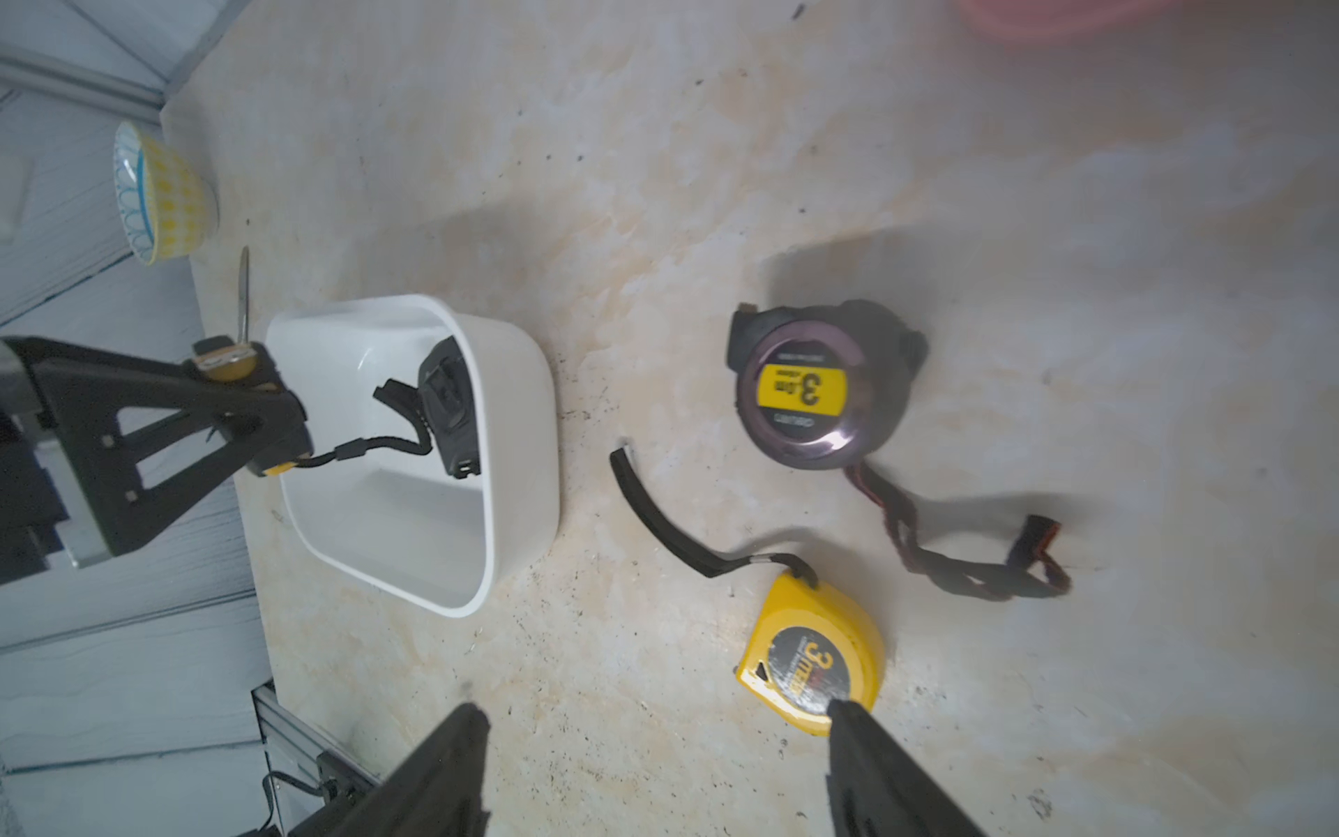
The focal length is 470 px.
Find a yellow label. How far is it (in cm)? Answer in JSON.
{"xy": [818, 388], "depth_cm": 16.8}
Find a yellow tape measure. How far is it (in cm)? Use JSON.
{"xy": [814, 660], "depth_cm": 19.8}
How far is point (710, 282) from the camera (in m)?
0.223
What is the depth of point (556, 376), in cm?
28.4
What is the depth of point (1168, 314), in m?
0.146
